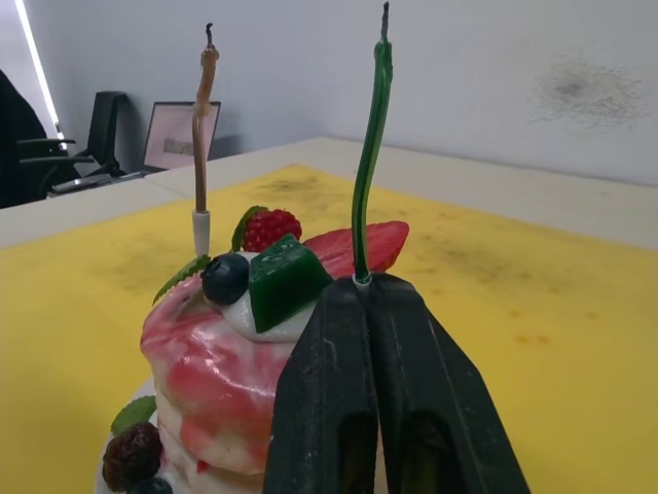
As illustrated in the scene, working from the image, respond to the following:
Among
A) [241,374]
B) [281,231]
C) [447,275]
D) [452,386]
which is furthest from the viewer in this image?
[447,275]

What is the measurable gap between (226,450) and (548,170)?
0.60 metres

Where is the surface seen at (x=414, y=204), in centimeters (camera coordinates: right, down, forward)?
(8.8, -3.9, 40.4)

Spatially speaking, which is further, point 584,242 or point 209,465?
point 584,242

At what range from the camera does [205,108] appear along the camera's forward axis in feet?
0.42

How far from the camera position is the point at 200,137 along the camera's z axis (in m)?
0.13

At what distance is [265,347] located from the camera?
0.10 metres

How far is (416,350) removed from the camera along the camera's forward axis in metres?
0.07

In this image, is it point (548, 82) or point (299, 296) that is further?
point (548, 82)

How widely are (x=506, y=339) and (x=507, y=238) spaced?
0.14 metres

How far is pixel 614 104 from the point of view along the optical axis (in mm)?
488

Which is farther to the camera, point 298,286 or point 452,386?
point 298,286

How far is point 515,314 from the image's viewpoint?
0.759 ft

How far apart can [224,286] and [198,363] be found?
2.1 cm

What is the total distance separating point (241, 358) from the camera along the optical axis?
98mm

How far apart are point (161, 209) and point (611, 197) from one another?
0.49 metres

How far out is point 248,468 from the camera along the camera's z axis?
10.2cm

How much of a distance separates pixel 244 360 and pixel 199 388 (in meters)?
0.01

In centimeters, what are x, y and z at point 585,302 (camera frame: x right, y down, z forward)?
(15.7, 3.6, 24.1)

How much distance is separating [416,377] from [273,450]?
0.078 feet

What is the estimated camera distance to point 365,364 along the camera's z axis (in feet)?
0.20

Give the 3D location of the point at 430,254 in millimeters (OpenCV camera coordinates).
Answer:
(78, 9, 303)

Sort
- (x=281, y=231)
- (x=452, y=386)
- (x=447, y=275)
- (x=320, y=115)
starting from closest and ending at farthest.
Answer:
(x=452, y=386)
(x=281, y=231)
(x=447, y=275)
(x=320, y=115)
